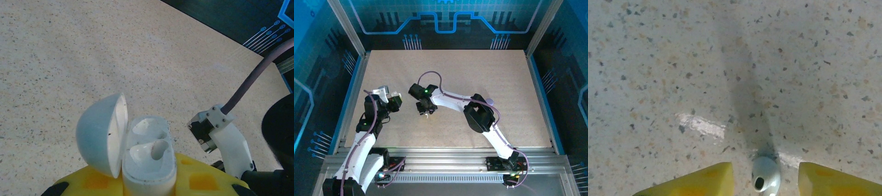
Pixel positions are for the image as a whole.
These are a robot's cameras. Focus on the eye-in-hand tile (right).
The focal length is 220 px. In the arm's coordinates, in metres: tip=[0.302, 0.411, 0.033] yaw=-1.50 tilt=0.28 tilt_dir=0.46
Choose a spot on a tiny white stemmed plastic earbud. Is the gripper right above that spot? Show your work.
Tiny white stemmed plastic earbud: at (765, 179)
Where the gripper would land: (768, 156)
Gap right in the image ≈ 0.000 m
Gap up in the image ≈ -0.007 m
Image right, in the arm's axes = (cos(yaw), sin(yaw)) = (cos(-1.50), sin(-1.50)) = (0.071, -0.997)
Image up, in the arm's axes = (-sin(yaw), cos(yaw)) = (0.997, 0.071)
Move = gap right × image right + gap up × image up = 0.000 × (0.071, -0.997) + (-0.007) × (0.997, 0.071) = (-0.007, 0.000) m
New position = tip + move = (0.302, 0.411) + (-0.007, 0.000) = (0.295, 0.411) m
Length of the move = √((-0.007)² + 0.000²) = 0.007 m
Lined up (within 0.02 m)? 0.007 < 0.02, so yes
